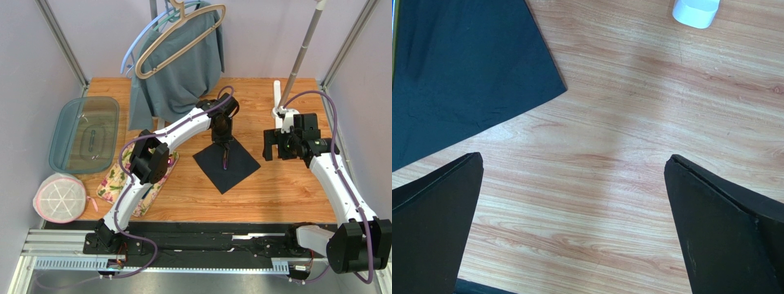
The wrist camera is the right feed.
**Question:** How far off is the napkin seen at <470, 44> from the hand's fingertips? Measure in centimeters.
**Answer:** 17.7 centimeters.

